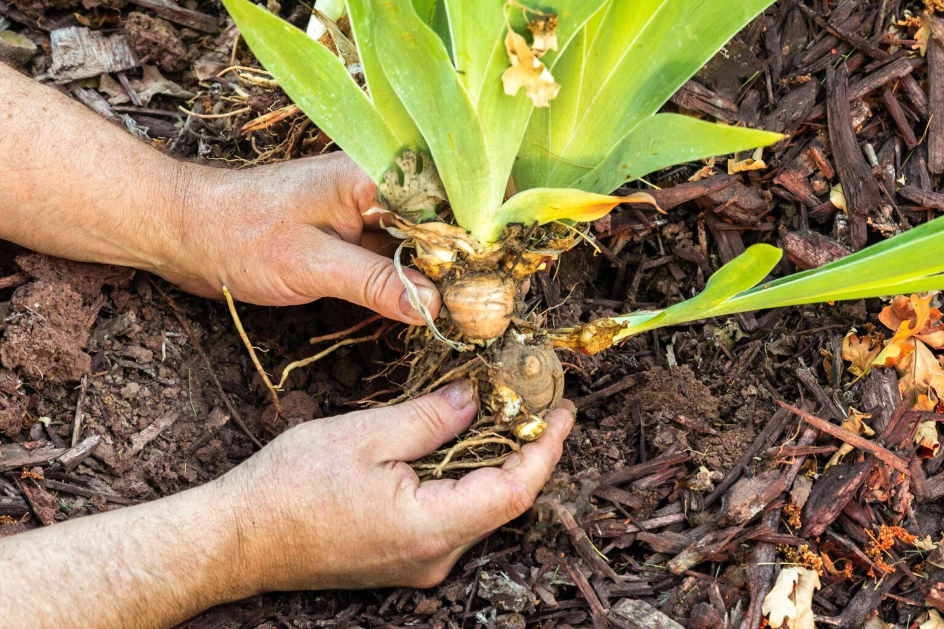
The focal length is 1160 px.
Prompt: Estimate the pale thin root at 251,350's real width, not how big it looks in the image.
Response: 4 millimetres

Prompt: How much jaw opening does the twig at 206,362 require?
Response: 3 millimetres

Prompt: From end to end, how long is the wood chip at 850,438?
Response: 76 millimetres

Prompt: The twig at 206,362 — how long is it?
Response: 117 millimetres

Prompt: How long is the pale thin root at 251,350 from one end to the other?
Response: 77 millimetres

